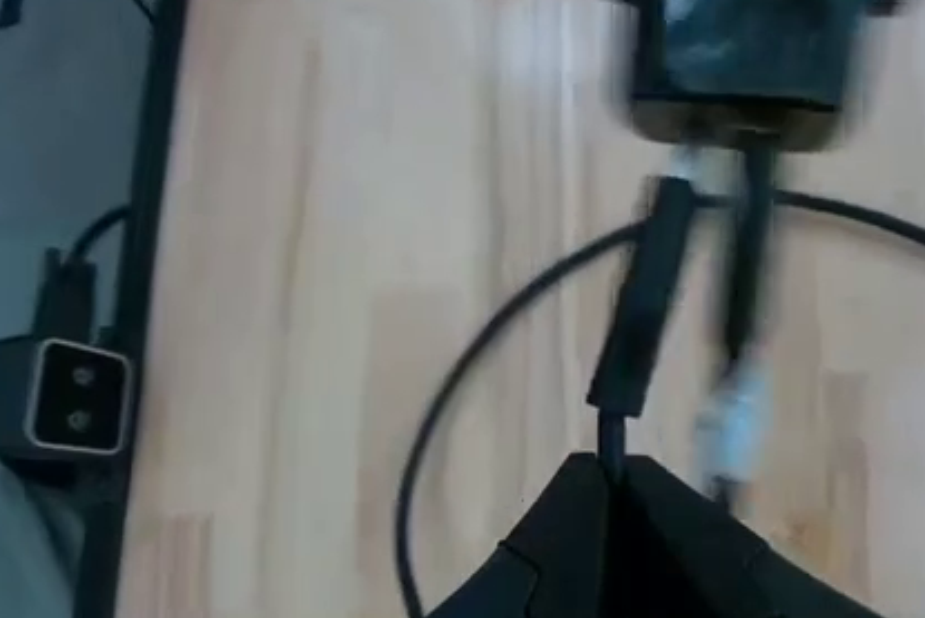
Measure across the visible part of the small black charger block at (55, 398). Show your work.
True size ≈ 4.8 cm
Edge pixels: (47, 461), (63, 340)
Size in pixels = √((63 - 47)² + (461 - 340)²) = 122 px
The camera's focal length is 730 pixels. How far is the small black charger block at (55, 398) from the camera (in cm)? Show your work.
Depth = focal length · true size / size in pixels = 730 · 4.8 / 122 = 28.7 cm
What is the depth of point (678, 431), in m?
0.28
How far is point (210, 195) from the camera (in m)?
0.34
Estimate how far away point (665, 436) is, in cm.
27.6
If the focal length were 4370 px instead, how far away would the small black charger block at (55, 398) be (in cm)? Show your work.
Depth = focal length · true size / size in pixels = 4370 · 4.8 / 122 = 171.9 cm
